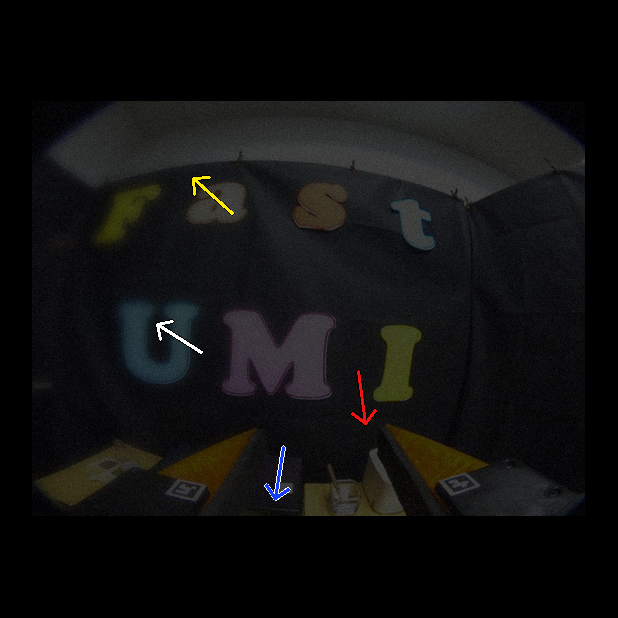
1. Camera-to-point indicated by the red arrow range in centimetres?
75.2 cm
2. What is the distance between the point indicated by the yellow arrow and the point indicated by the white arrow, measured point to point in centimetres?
71.6 cm
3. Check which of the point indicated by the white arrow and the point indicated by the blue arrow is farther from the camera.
the point indicated by the white arrow
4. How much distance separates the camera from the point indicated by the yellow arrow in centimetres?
81.0 cm
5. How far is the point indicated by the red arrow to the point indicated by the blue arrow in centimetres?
52.7 cm
